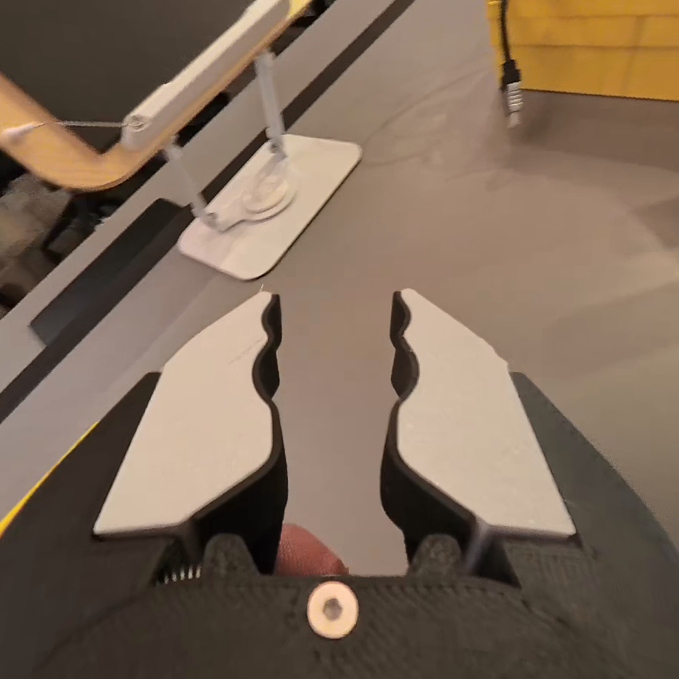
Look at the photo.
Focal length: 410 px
Distance, pixel (99, 298) to pixel (247, 198), in cm?
=> 23.3 centimeters
i need the depth for pixel (99, 298)
Give it in cm.
=> 52.1 centimeters
Can you tell if pixel (230, 452) is more than 13 centimeters away from the camera? Answer yes or no.
=> no
Out of pixel (455, 330) and pixel (645, 63), which is closer in?
=> pixel (455, 330)
Need to know the nearer one: pixel (237, 160) or pixel (247, 198).
=> pixel (247, 198)
